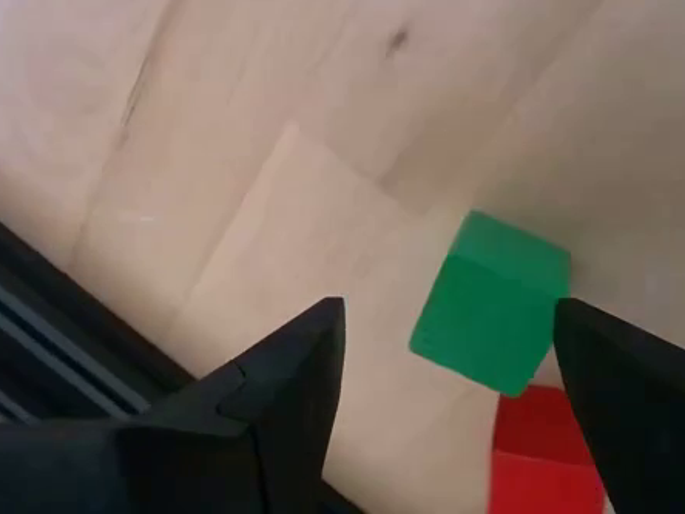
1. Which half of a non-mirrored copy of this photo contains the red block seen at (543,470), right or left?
right
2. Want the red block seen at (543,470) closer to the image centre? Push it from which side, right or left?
right
